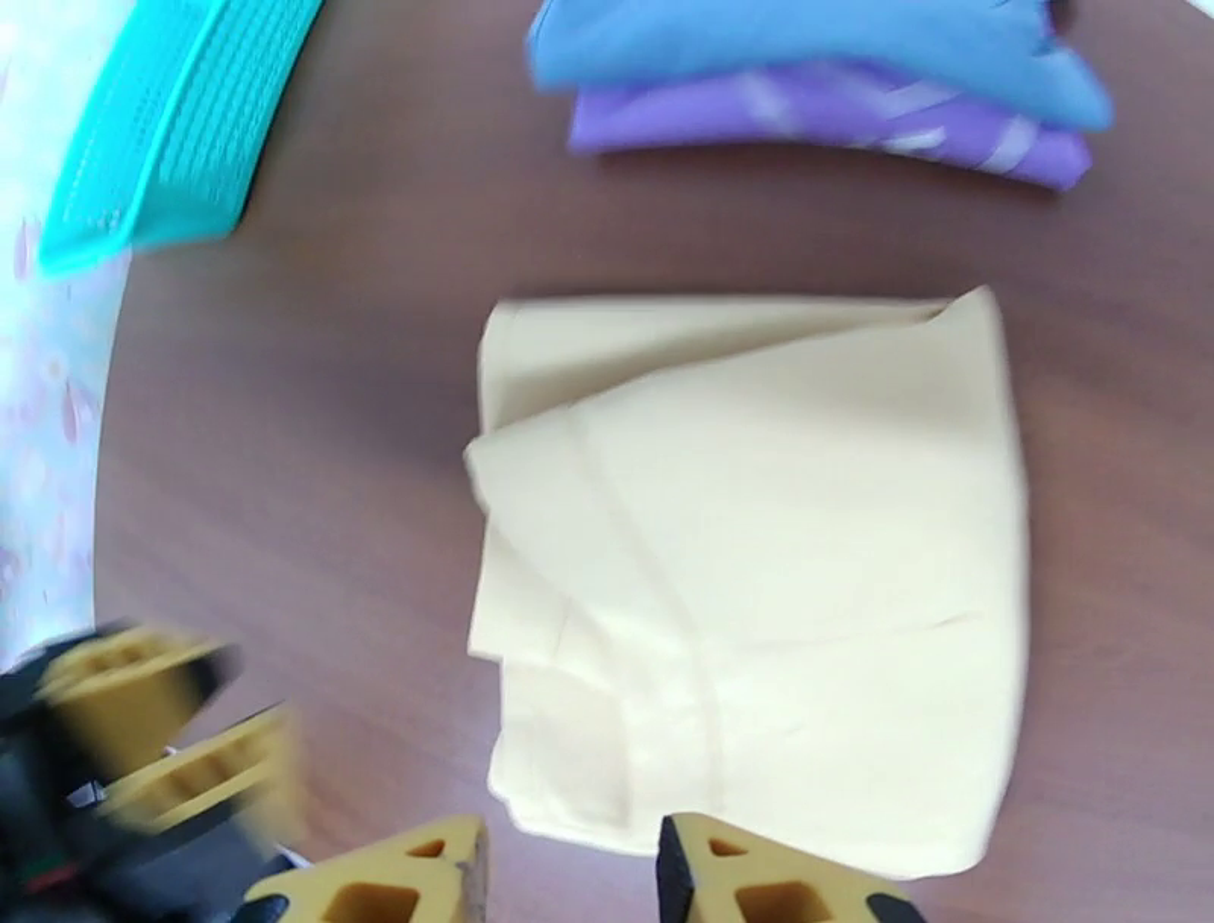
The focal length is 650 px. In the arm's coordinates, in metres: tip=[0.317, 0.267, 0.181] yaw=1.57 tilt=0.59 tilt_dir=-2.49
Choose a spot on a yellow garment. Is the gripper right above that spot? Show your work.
Yellow garment: at (759, 577)
Spot straight below the gripper: (752, 631)
Gap right in the image ~ 0.002 m
Gap up in the image ~ 0.020 m
Image right, in the arm's axes = (cos(yaw), sin(yaw)) = (cos(1.57), sin(1.57)) = (0.001, 1.000)
Image up, in the arm's axes = (-sin(yaw), cos(yaw)) = (-1.000, 0.001)
Move = gap right * image right + gap up * image up = 0.002 * (0.001, 1.000) + 0.020 * (-1.000, 0.001) = (-0.020, 0.002) m
Goal = tip + move = (0.317, 0.267) + (-0.020, 0.002) = (0.297, 0.269) m
Distance to move = sqrt((-0.020)**2 + 0.002**2) = 0.02010 m
Lined up (within 0.02 m)? 0.02010 >= 0.02, so no
